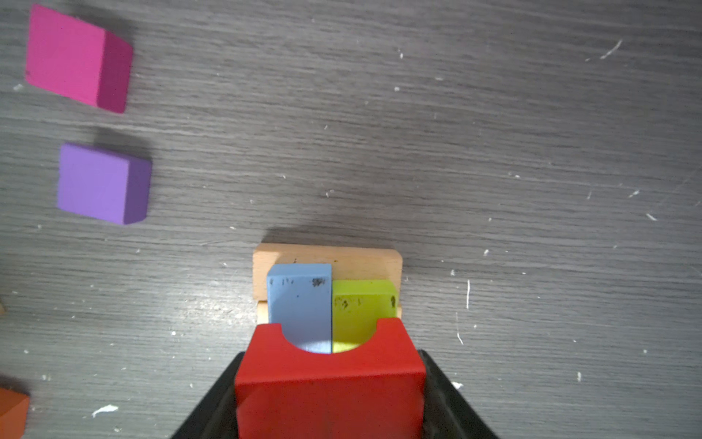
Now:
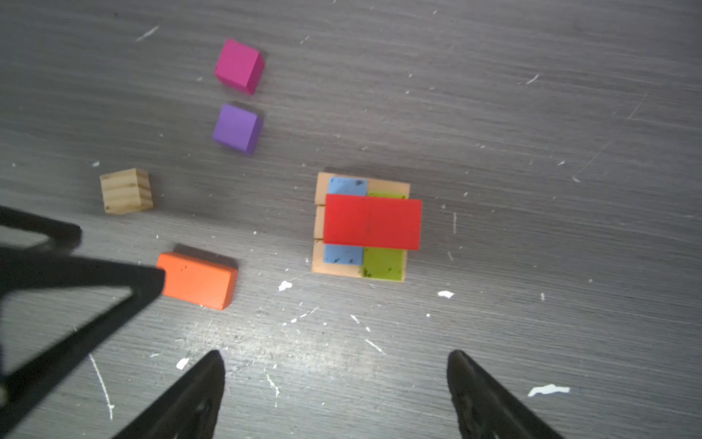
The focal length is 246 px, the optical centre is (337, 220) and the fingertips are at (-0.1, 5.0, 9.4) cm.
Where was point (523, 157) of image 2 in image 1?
[578, 189]
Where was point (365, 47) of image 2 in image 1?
[317, 4]
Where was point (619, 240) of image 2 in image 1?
[694, 297]
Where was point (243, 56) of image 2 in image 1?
[78, 44]
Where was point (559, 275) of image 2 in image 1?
[605, 349]
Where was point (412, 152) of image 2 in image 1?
[405, 194]
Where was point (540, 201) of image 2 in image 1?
[594, 253]
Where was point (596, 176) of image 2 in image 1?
[682, 210]
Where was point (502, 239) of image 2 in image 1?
[534, 310]
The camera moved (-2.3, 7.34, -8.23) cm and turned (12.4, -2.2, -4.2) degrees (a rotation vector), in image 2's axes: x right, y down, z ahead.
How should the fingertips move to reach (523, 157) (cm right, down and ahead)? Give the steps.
Match in image 1: (578, 189)
Lens distortion: small
With the camera's turn undone = (578, 189) rotated by (-12.4, 2.2, 4.2) degrees = (598, 261)
Disparity in y = 261 - 157 = 104 px
Pixels from centre = 261 - 220 = 41 px
Depth = (focal length * move down - pixels from centre * move ahead) / disparity = (246 * 7.34 - 41 * (-8.23)) / 104 = (1805.64 - (-337.43)) / 104 = 2143.07 / 104 = 20.6 cm
Right of the camera: about 15.6 cm
Down from the camera: about -5.0 cm
Offset = (right, down, depth) - fingertips = (15.6, -5.0, 20.6) - (-0.1, 5.0, 9.4) = (15.7, -10.0, 11.2) cm
Between the fingers? no
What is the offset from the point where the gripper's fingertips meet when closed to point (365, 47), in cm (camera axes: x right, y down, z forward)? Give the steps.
Match in image 1: (317, 4)
Lens distortion: small, but non-square pixels can throw off triangulation
Depth: about 21.6 cm
Right of the camera: about 2.5 cm
Down from the camera: about -14.3 cm
Offset = (right, down, depth) - fingertips = (2.5, -14.3, 21.6) - (-0.1, 5.0, 9.4) = (2.6, -19.3, 12.2) cm
Between the fingers? no
